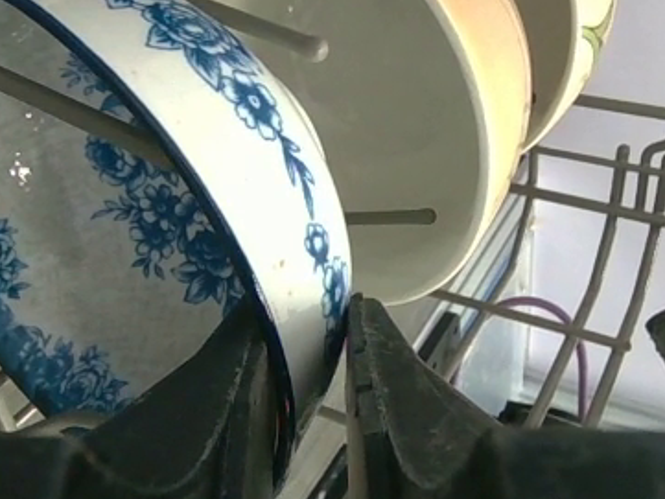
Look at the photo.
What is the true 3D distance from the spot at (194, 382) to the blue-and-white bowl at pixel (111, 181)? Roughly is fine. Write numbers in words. Eleven centimetres
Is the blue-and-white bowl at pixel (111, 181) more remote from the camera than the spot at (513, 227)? Nope
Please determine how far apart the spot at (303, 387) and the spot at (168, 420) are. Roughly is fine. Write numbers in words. Four centimetres
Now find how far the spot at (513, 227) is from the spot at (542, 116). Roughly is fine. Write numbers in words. Fifty-one centimetres
